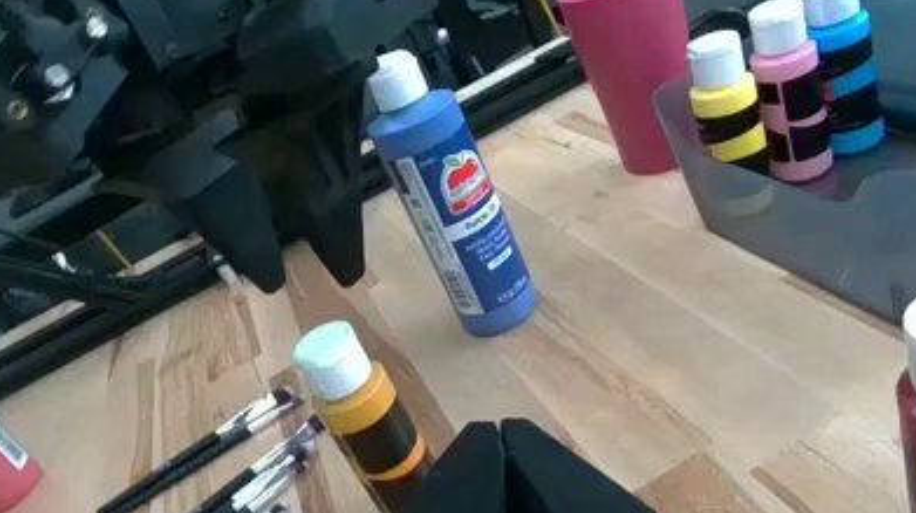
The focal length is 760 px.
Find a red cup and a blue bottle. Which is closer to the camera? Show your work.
Red cup: pixel (621, 1), depth ≈ 46.0 cm
Blue bottle: pixel (418, 127), depth ≈ 38.4 cm
Compare the depths: 38.4 < 46.0
Closer: blue bottle
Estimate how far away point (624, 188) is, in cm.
53.5
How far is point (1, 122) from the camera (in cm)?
20.6
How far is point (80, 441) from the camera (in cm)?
55.5
